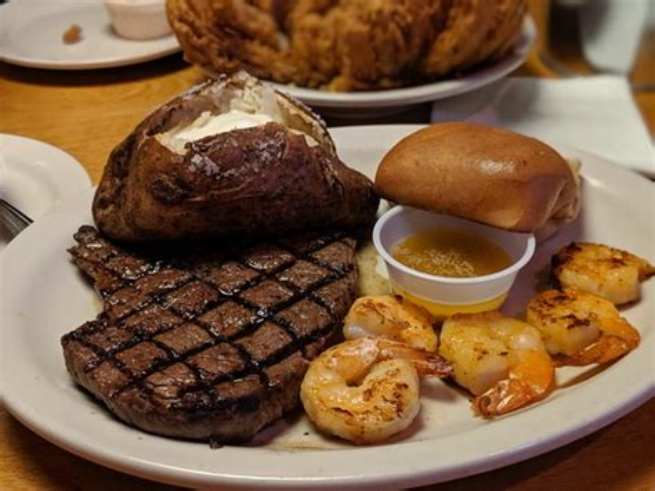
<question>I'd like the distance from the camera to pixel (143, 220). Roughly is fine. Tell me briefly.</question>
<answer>Close to 0.57 m.</answer>
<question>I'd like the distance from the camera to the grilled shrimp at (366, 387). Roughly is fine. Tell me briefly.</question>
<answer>Close to 0.49 m.</answer>
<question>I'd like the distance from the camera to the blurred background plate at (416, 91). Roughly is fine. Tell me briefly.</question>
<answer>Close to 0.74 m.</answer>
